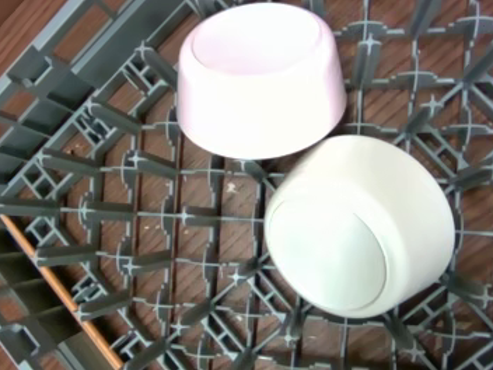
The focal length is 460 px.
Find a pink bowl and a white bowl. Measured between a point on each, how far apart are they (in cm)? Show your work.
Pink bowl: at (262, 84), depth ≈ 26.4 cm
White bowl: at (359, 219), depth ≈ 24.8 cm
Gap in the image plane ≈ 9.4 cm
Depth gap = 26.4 - 24.8 = 1.6 cm
Straight-line distance = sqrt(gap in the image plane^2 + depth gap^2) = sqrt(9.4^2 + 1.6^2) = 9.5 cm
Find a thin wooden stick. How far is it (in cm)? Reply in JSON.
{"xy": [51, 276], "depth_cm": 40.5}
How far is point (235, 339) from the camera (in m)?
0.38
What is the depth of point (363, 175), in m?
0.25
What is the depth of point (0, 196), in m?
0.41
